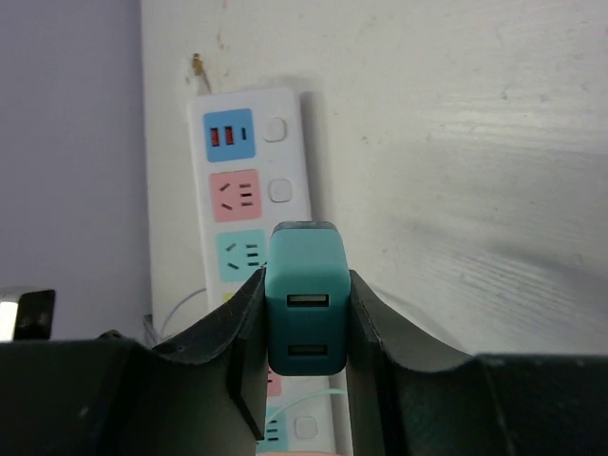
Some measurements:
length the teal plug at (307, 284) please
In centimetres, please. 5.5 cm
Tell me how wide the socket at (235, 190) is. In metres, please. 0.034 m
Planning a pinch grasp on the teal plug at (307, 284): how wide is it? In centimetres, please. 2.5 cm
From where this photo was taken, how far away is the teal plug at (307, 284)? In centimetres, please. 11.3 cm
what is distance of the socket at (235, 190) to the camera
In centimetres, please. 26.1 cm
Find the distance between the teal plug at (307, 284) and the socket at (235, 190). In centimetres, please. 16.3 cm
